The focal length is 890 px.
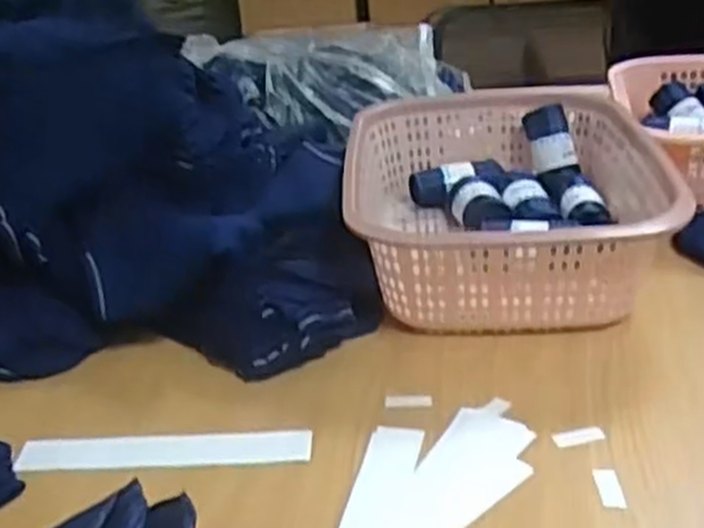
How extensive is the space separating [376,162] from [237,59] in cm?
48.1

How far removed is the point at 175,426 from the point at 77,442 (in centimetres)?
7.6

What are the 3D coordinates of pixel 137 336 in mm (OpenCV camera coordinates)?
(-197, 67, 807)

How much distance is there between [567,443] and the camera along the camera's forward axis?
2.036ft

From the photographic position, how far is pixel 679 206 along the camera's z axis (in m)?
0.701

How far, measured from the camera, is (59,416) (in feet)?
2.332

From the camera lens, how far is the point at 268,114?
1.202 m

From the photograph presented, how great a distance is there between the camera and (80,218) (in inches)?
28.99

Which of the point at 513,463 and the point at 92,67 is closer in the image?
the point at 513,463

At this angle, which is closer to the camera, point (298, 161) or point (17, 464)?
point (17, 464)

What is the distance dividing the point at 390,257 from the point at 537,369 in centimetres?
14.4

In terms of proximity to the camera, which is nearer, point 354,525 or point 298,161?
point 354,525

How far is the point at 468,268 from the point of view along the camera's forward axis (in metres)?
0.705

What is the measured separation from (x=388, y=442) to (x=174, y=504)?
0.165 meters

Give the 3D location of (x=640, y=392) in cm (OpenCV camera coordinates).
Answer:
(20.7, 9.2, 65.9)

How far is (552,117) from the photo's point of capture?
3.130 ft

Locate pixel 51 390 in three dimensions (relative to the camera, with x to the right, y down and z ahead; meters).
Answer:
(-0.256, 0.108, 0.743)

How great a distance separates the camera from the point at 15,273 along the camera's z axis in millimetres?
739

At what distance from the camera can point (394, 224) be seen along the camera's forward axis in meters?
0.953

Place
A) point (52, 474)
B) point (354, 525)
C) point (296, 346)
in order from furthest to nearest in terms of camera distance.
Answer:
point (296, 346), point (52, 474), point (354, 525)

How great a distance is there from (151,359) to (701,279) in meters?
0.482

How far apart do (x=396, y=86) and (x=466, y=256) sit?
561 millimetres

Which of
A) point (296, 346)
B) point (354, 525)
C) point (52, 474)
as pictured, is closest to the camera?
point (354, 525)
